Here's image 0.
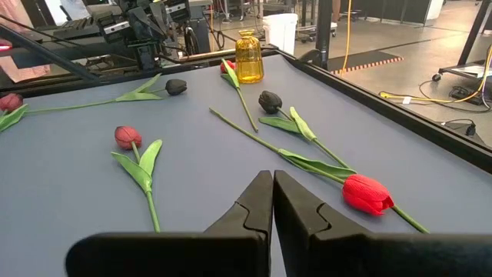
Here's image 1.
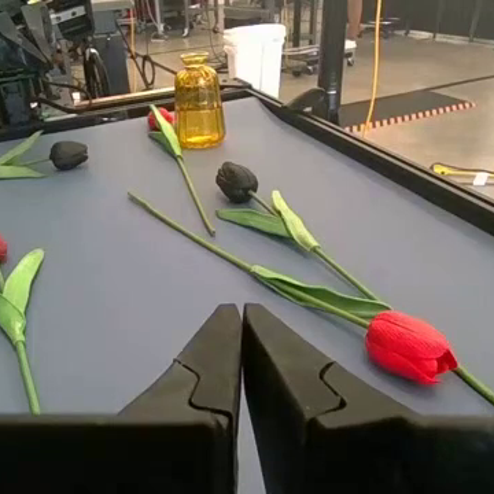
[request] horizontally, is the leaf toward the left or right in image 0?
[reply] left
